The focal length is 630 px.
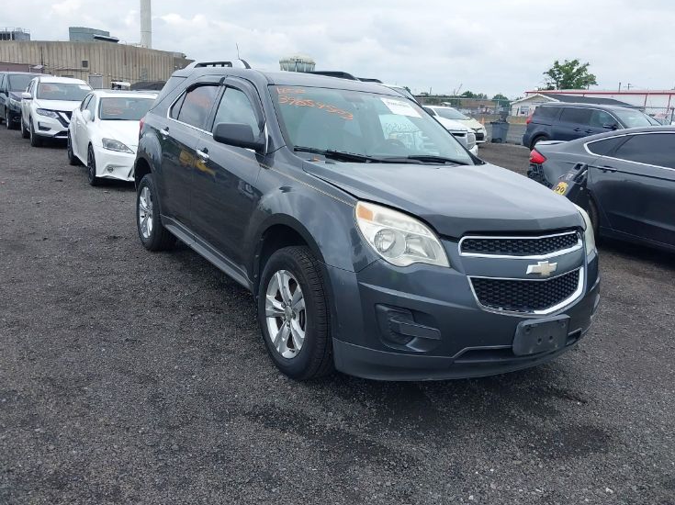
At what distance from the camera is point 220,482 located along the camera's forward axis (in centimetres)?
287

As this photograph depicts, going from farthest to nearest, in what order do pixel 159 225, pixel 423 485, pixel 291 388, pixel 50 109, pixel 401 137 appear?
pixel 50 109
pixel 159 225
pixel 401 137
pixel 291 388
pixel 423 485

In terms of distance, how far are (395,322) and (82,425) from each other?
1686mm

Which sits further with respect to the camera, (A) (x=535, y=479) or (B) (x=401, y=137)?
(B) (x=401, y=137)

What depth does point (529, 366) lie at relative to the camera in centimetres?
347

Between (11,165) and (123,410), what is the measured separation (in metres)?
10.5

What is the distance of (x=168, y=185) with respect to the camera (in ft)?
18.5

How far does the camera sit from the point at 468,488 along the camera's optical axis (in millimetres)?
2957

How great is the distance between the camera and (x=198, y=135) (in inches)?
201

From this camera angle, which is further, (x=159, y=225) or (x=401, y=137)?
(x=159, y=225)

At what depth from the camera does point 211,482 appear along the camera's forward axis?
2864 millimetres

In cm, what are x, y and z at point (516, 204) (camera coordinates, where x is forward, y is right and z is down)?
(358, 101, -27)

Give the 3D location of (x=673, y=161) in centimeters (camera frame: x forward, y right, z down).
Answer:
(692, 365, -99)

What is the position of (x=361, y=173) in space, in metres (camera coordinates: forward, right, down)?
(3.75, 0.14, -0.47)

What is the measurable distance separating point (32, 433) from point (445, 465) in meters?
2.05

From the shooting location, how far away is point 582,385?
160 inches

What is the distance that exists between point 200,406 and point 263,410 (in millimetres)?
348

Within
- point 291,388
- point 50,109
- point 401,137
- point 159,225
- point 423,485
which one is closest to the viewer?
point 423,485

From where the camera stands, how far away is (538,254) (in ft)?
11.2

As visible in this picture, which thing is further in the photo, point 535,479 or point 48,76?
point 48,76

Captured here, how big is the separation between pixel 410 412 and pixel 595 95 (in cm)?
4690

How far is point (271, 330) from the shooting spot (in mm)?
3988

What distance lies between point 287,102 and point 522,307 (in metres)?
2.19
